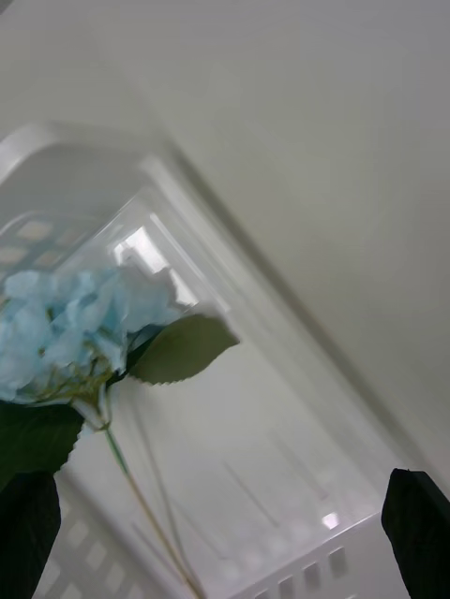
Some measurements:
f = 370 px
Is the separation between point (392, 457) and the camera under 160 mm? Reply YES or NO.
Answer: NO
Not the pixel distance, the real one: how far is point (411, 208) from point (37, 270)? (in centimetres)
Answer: 28.6
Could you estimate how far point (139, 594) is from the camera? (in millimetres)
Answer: 316
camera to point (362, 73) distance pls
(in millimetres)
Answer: 259
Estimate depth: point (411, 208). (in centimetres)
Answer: 26.8
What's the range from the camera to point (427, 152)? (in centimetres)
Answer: 26.1
